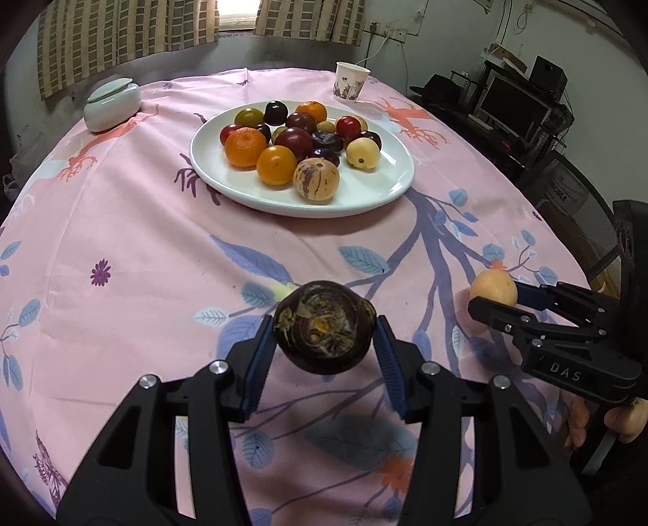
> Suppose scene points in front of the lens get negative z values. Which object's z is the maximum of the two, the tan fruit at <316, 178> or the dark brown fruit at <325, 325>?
the dark brown fruit
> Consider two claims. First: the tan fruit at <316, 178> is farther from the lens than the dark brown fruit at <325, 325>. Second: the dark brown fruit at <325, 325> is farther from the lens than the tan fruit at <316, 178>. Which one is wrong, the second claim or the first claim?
the second claim
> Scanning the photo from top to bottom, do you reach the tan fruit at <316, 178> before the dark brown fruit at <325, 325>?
yes
